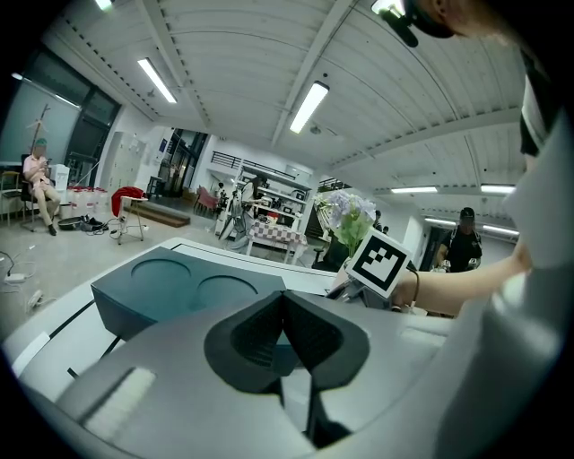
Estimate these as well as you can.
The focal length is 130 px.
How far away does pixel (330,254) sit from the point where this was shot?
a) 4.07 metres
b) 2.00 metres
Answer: b
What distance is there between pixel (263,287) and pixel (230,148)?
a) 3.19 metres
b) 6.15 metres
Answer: b
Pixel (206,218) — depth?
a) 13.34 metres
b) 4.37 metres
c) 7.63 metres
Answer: b
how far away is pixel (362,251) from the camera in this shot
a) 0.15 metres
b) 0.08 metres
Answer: a
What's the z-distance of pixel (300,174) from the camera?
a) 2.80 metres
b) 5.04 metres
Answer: b
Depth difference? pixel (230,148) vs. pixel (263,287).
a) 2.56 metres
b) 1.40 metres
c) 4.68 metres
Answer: c
